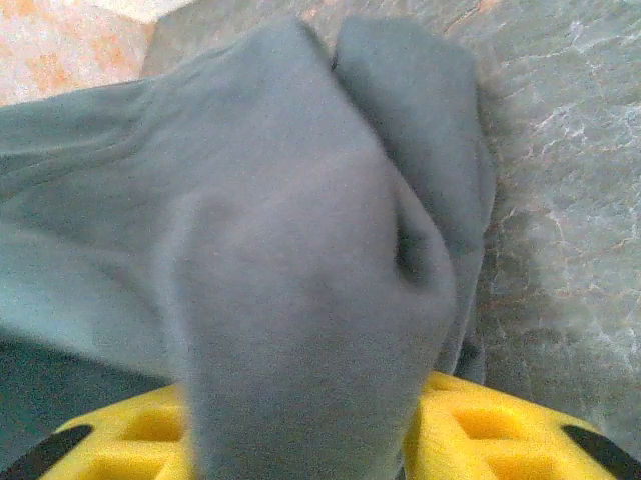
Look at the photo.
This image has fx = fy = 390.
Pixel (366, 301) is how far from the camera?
7.0 cm
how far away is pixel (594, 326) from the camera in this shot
14.4 cm
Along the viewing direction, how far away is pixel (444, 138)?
15.5 cm
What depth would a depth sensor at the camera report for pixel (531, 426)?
6.4 cm
